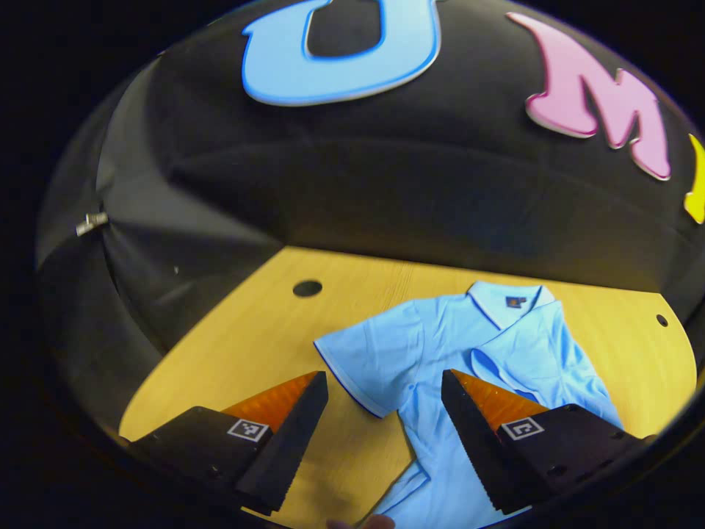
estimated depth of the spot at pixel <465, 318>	318 mm.
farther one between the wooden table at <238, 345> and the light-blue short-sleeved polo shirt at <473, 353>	The wooden table.
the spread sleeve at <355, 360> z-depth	272 mm.
